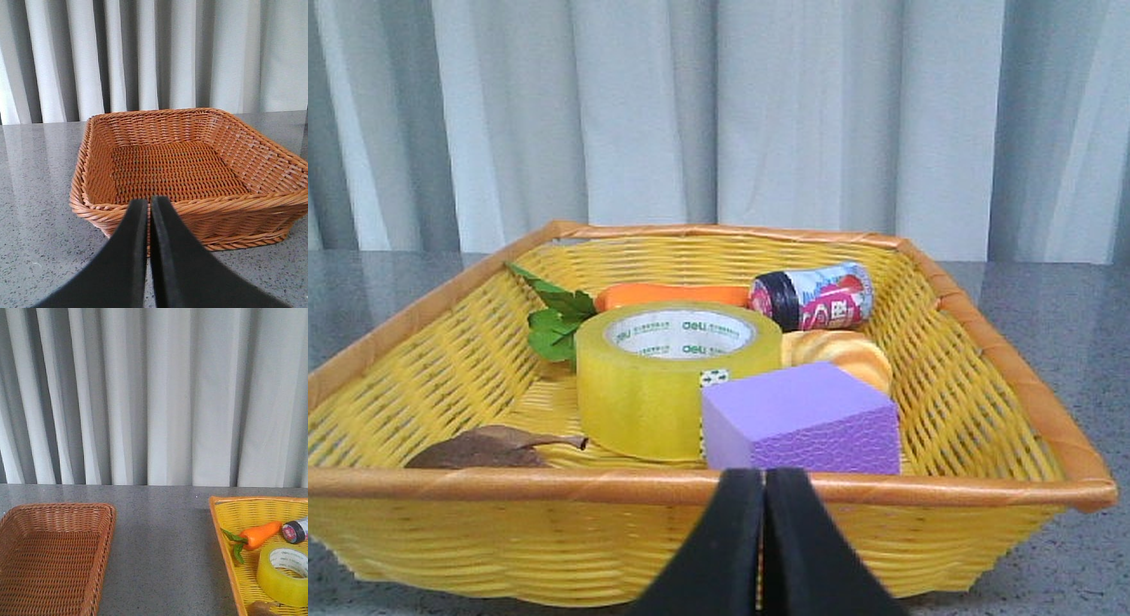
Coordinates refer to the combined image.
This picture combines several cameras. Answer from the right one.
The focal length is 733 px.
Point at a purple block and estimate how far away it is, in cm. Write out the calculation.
Pixel: (802, 422)
Endpoints: (703, 413), (898, 420)
Size in the image = √((898 - 703)² + (420 - 413)²) = 195 px
Physical size ≈ 7.5 cm
Distance = focal length · physical size / size in the image = 733 · 7.5 / 195 = 28.2 cm
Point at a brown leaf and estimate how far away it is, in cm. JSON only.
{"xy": [483, 448], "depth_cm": 29.2}
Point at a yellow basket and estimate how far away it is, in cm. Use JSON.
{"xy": [663, 485], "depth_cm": 21.0}
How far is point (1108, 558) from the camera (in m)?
0.306
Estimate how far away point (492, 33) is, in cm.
67.5
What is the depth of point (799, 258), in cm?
56.9
